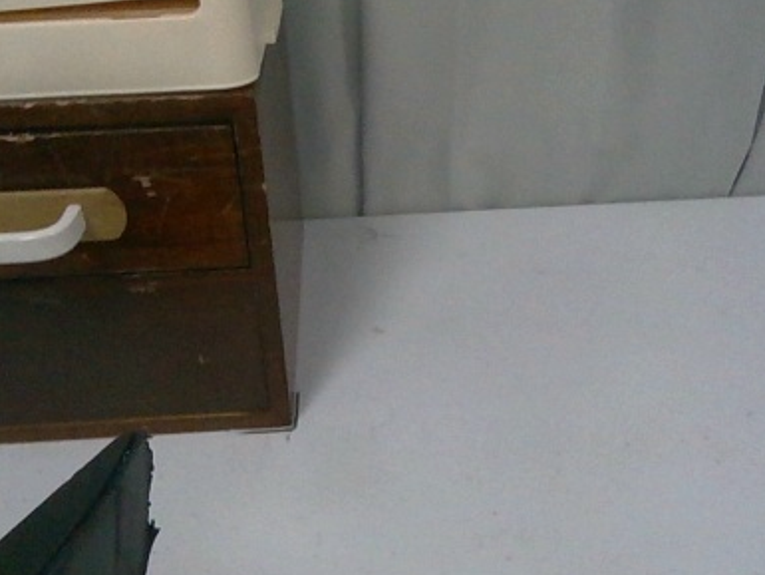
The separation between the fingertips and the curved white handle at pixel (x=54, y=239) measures 32.5 centimetres.
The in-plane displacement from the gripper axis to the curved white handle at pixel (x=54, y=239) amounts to 16.4 centimetres left and 11.3 centimetres down.
